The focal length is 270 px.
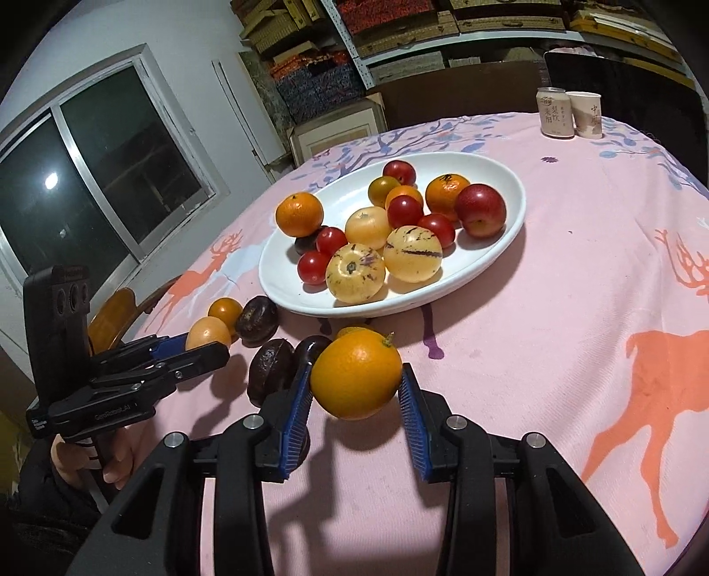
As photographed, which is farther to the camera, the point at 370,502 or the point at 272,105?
the point at 272,105

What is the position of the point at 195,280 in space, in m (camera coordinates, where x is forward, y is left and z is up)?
(0.382, 0.258, 0.035)

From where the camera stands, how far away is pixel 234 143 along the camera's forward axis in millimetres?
1253

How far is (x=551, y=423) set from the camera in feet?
0.315

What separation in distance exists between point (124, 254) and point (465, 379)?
144.0 centimetres

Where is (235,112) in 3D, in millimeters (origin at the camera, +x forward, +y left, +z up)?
(1191, 706, 1103)

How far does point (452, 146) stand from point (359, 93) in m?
1.237

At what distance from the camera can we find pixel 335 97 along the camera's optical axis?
128.6 centimetres

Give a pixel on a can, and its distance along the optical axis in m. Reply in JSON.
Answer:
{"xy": [553, 113], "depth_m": 0.278}

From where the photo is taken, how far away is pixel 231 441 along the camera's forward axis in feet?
0.218

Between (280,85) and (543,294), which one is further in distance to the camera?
(280,85)

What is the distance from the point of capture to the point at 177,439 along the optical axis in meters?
0.063

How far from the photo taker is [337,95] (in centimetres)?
126.9

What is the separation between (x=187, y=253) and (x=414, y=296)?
1379 millimetres

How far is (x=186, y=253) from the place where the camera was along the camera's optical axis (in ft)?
3.847

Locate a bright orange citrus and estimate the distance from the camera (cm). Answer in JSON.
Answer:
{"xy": [356, 375], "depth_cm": 10.5}

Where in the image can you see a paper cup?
[586,114]

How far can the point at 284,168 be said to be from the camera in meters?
1.568

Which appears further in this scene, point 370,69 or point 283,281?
point 370,69

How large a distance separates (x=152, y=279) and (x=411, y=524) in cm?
138.2
